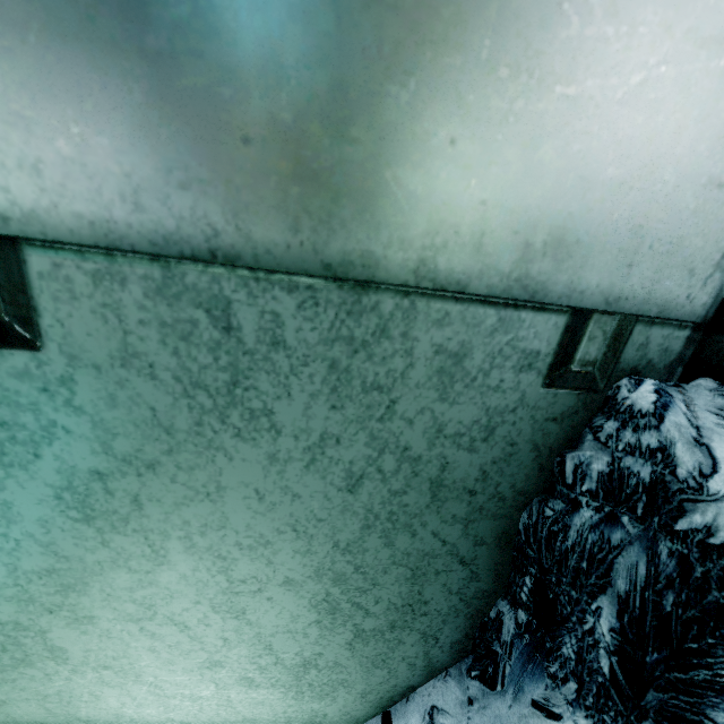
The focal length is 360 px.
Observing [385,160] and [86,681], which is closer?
[385,160]

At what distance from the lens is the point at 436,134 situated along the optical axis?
1.66 ft

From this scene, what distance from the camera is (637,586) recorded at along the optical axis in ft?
2.17

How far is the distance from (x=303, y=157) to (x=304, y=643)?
1129 millimetres

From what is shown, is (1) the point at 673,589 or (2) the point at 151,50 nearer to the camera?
(2) the point at 151,50

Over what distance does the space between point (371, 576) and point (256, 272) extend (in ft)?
2.51

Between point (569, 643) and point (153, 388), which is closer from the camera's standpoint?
point (153, 388)

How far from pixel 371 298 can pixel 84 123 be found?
43 cm

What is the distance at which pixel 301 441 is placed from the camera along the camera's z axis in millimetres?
690

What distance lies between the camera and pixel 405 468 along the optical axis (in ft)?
2.48

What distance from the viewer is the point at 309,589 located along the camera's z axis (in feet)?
2.87

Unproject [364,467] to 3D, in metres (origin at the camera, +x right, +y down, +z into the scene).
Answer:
(0.01, 0.22, 0.74)

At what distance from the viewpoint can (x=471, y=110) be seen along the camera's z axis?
50 centimetres

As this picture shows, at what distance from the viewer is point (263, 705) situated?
1.06 metres

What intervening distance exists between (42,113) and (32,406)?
0.43 m

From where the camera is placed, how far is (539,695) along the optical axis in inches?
33.3

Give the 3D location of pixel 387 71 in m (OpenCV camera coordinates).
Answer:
(0.03, -0.38, 0.47)

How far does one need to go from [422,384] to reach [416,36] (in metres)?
0.50

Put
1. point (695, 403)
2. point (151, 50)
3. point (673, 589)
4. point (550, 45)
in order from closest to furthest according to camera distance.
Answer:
point (151, 50) < point (550, 45) < point (673, 589) < point (695, 403)

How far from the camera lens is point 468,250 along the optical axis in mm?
582

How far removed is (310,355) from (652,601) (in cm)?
74

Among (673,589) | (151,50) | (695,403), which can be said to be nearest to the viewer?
(151,50)

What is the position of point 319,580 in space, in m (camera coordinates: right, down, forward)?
(-0.10, 0.52, 0.87)
